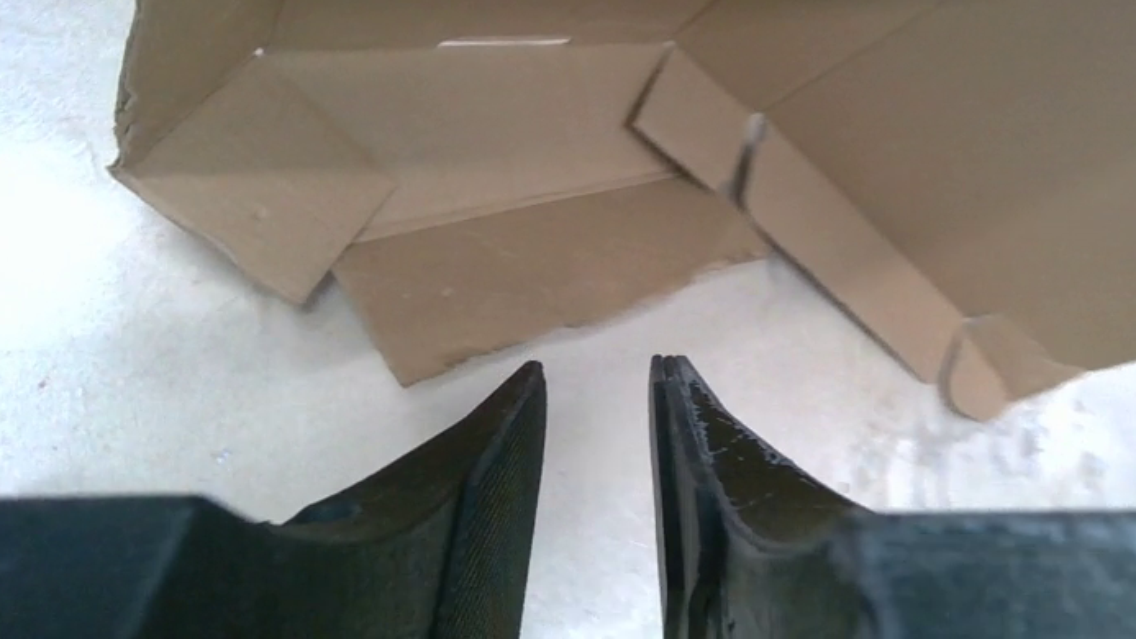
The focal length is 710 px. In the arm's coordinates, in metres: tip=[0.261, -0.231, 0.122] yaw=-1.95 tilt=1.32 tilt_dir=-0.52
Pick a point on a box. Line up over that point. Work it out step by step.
Box: at (515, 77)
Where the gripper would land: (448, 446)
Error right in the image ≈ 0.002 m
Error up in the image ≈ 0.140 m
Image right, in the arm's axes = (cos(yaw), sin(yaw)) = (cos(-1.95), sin(-1.95)) = (-0.370, -0.929)
Image up, in the arm's axes = (-sin(yaw), cos(yaw)) = (0.929, -0.370)
Move = error right × image right + error up × image up = 0.002 × (-0.370, -0.929) + 0.140 × (0.929, -0.370) = (0.129, -0.054) m
Target = tip + move = (0.261, -0.231) + (0.129, -0.054) = (0.390, -0.285) m
Length of the move = √(0.129² + (-0.054)²) = 0.140 m
Lined up already (within 0.02 m)? 0.140 ≥ 0.02, so no
